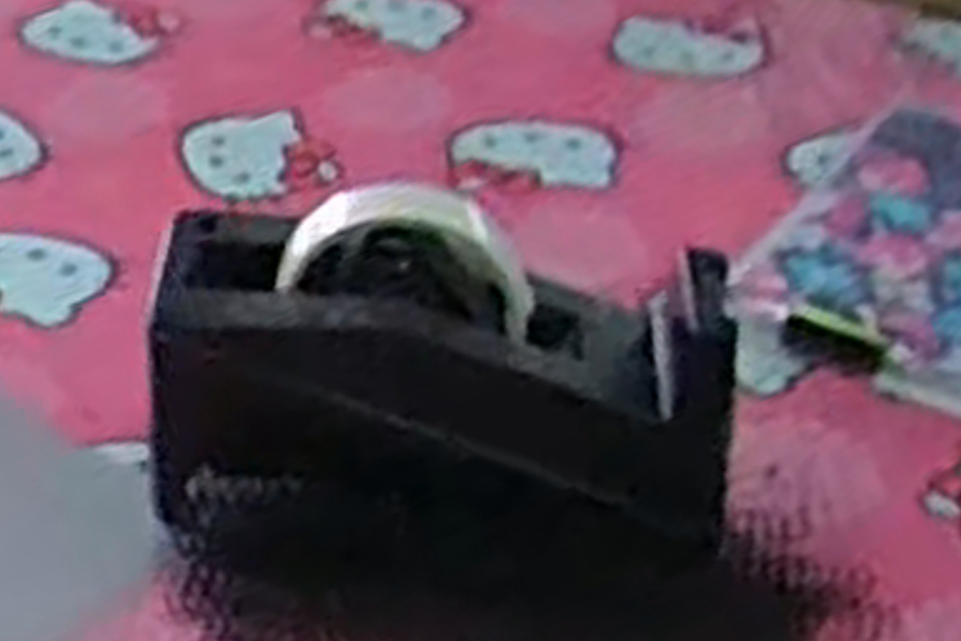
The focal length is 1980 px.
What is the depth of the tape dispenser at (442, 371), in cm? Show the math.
Edges: (146, 349), (734, 374)
Actual span: about 20.5 cm
Apparent span = sqrt((734 - 146)^2 + (374 - 349)^2) = 589 px
Depth = focal length * actual span / apparent span = 1980 * 20.5 / 589 = 68.9 cm
